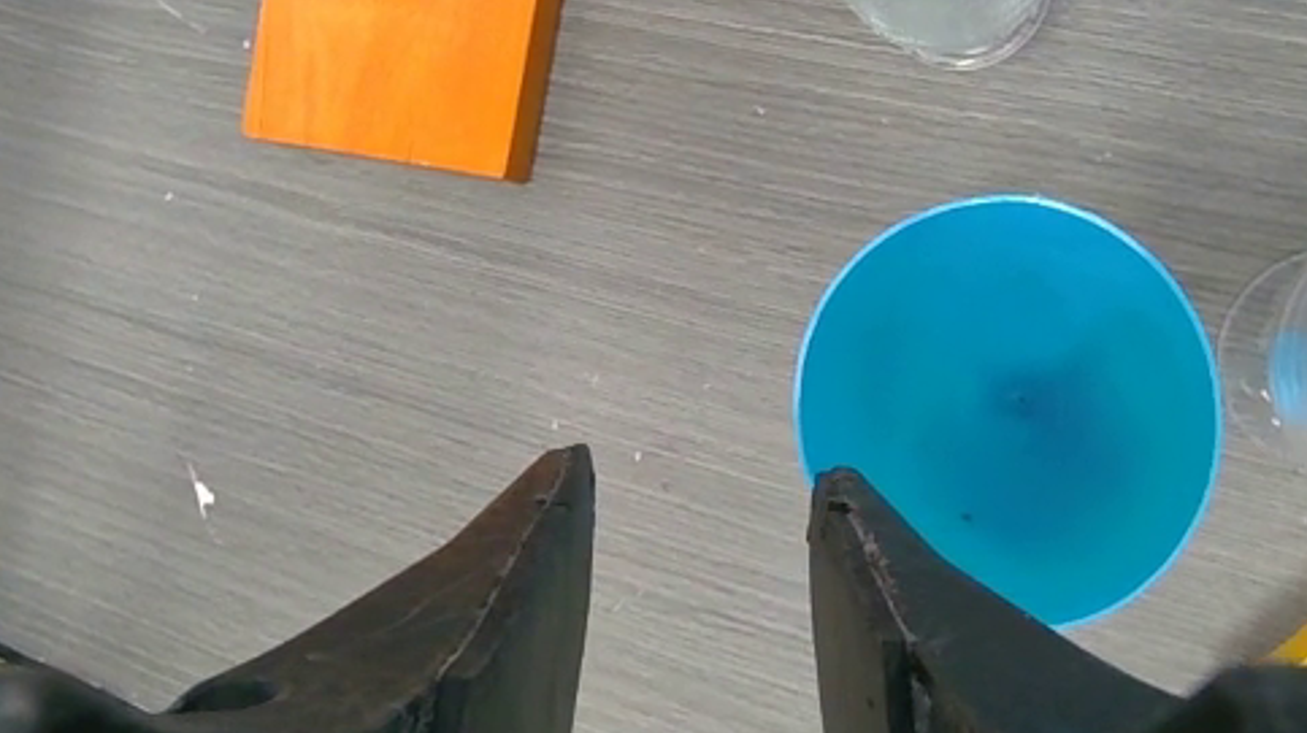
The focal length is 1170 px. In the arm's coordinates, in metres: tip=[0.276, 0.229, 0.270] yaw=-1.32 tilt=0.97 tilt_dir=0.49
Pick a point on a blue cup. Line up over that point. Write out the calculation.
Blue cup: pixel (1010, 388)
Going straight down, the gripper lands at: (963, 446)
Error right in the picture ≈ 0.024 m
Error up in the picture ≈ 0.018 m
Picture right, in the arm's axes = (cos(yaw), sin(yaw)) = (cos(-1.32), sin(-1.32)) = (0.248, -0.969)
Picture up, in the arm's axes = (-sin(yaw), cos(yaw)) = (0.969, 0.248)
Move = error right · picture right + error up · picture up = 0.024 · (0.248, -0.969) + 0.018 · (0.969, 0.248) = (0.023, -0.019) m
Goal = tip + move = (0.276, 0.229) + (0.023, -0.019) = (0.299, 0.210) m
Distance to move = √(0.023² + (-0.019)²) = 0.030 m
Lined up already (within 0.02 m)? 0.030 ≥ 0.02, so no
